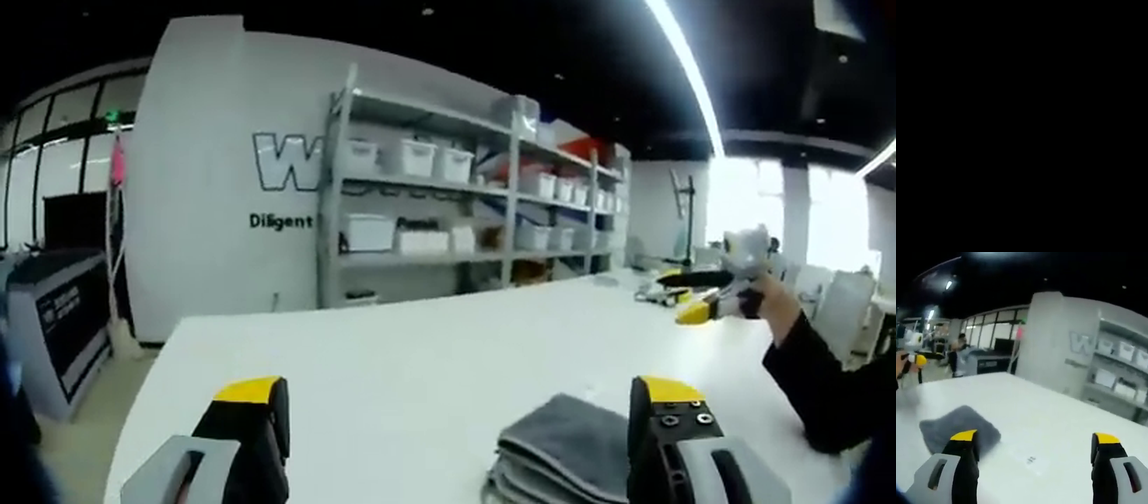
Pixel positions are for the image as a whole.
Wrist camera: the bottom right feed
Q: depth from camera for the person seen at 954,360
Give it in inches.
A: Roughly 98.0 inches.
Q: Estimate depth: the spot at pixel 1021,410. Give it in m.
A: The camera is 0.483 metres from the spot at pixel 1021,410.
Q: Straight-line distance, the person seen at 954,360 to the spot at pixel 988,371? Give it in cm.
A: About 112.6 centimetres apart.
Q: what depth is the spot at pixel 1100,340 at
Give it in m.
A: 1.442 metres from the camera.
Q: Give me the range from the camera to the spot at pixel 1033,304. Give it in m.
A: About 2.391 metres from the camera.
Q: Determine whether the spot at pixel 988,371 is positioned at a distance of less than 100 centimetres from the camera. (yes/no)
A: No.
